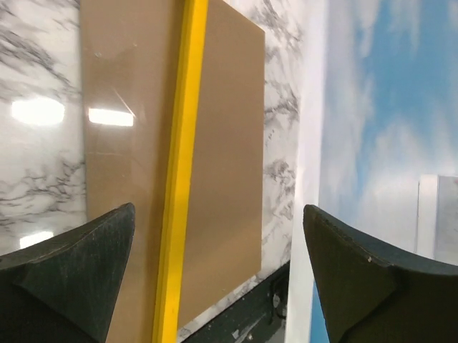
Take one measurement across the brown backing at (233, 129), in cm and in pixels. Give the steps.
Actual span ≈ 41.2 cm
Endpoints: (218, 299), (244, 17)
Span in pixels = √((244 − 218)² + (299 − 17)²) = 283 px
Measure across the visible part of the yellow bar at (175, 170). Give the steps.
Actual span ≈ 2.5 cm
Endpoints: (167, 170), (190, 172)
Span in pixels = √((190 − 167)² + (172 − 170)²) = 23 px
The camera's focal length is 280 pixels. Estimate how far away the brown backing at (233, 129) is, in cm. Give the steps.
Distance = focal length × actual span ÷ span in pixels = 280 × 41.2 ÷ 283 = 40.8 cm
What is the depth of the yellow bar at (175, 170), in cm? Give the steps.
Distance = focal length × actual span ÷ span in pixels = 280 × 2.5 ÷ 23 = 30.4 cm
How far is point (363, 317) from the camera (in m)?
0.08
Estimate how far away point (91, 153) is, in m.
0.23
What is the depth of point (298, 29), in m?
0.58
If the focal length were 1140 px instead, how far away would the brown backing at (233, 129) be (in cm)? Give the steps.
Distance = focal length × actual span ÷ span in pixels = 1140 × 41.2 ÷ 283 = 166.0 cm
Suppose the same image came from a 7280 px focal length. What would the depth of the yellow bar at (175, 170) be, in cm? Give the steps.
Distance = focal length × actual span ÷ span in pixels = 7280 × 2.5 ÷ 23 = 791.3 cm
